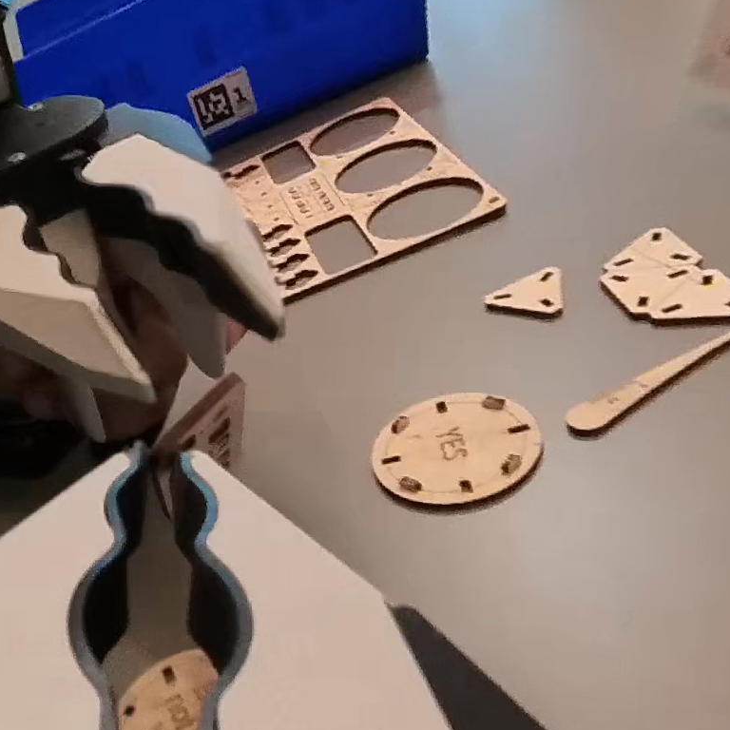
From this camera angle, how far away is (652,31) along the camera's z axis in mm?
498

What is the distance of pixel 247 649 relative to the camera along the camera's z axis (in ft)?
0.27

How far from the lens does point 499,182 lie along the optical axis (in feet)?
1.36

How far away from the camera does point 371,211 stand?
42.0 cm

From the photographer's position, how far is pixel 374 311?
1.157 ft

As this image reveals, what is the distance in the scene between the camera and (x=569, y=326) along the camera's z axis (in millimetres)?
314

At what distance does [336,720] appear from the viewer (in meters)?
0.07
